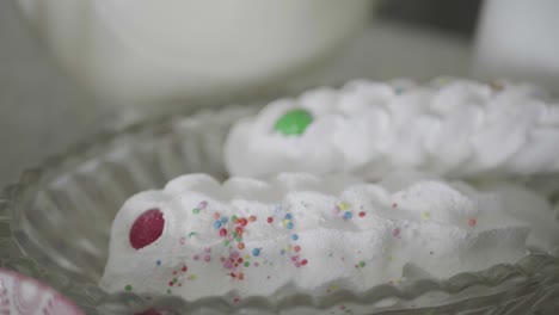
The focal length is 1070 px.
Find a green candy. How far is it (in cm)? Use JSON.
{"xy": [294, 122], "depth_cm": 32.7}
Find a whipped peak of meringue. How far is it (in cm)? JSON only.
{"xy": [312, 233], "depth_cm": 27.3}
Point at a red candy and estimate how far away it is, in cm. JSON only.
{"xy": [147, 228], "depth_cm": 27.7}
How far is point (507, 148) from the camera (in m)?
0.319
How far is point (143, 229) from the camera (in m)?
0.277
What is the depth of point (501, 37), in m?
0.380
